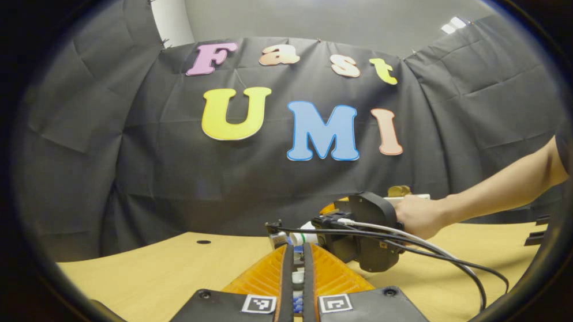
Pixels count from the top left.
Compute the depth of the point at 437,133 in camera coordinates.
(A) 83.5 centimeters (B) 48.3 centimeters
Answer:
(A) 83.5 centimeters
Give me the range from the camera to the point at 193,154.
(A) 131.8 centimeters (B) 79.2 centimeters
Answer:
(B) 79.2 centimeters
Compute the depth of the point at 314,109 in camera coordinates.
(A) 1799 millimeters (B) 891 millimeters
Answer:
(B) 891 millimeters
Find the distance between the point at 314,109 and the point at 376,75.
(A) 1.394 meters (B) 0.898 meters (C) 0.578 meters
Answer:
(C) 0.578 meters
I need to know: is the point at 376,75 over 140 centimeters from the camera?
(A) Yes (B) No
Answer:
(B) No
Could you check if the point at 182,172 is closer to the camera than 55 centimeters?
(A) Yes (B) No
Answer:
(B) No
